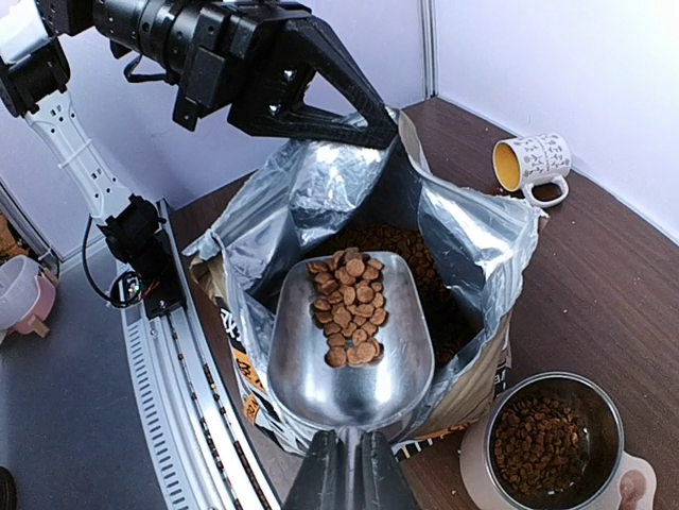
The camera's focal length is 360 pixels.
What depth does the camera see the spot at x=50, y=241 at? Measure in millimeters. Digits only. 592
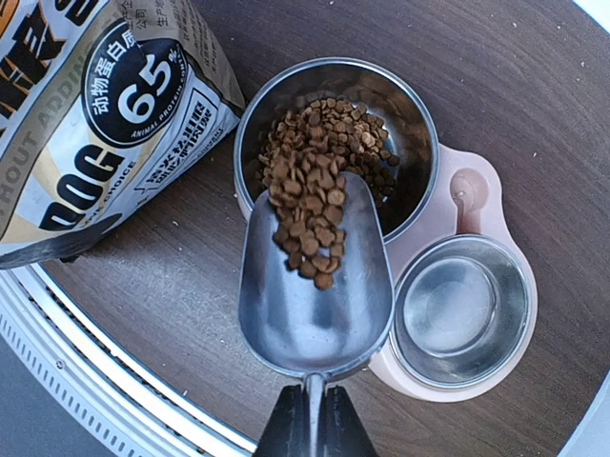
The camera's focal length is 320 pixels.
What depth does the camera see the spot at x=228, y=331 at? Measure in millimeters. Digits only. 264
